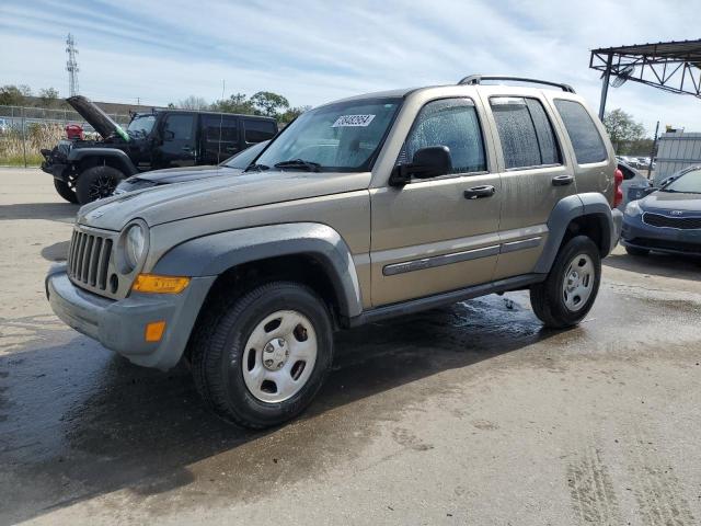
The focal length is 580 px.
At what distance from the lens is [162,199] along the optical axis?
313cm

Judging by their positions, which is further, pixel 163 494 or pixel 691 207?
pixel 691 207

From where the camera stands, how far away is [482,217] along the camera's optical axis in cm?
410

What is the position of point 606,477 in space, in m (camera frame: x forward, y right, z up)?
(2.85, 1.25, -1.05)

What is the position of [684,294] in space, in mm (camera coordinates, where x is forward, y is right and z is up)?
(6715, 3844, -360)

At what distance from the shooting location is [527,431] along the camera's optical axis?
3291mm

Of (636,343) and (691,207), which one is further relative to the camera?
(691,207)

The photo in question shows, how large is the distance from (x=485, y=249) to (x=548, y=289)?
103 cm

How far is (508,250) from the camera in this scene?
4.33 m

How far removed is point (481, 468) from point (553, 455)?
0.43 meters

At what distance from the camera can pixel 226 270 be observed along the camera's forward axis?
9.57 ft

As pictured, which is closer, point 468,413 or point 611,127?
point 468,413

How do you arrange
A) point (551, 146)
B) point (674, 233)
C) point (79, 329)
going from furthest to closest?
point (674, 233) > point (551, 146) > point (79, 329)

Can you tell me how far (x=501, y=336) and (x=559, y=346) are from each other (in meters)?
0.47

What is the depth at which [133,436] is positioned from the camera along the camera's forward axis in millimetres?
3158

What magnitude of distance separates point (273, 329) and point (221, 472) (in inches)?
30.3

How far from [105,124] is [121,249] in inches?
381

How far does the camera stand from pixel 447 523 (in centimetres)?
247

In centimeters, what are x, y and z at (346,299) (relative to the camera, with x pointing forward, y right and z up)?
(338, -2, -21)

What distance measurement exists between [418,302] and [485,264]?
0.69m

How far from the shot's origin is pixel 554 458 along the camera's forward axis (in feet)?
9.87

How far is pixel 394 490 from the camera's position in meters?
2.70

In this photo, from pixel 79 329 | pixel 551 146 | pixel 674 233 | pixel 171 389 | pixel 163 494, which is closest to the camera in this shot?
pixel 163 494
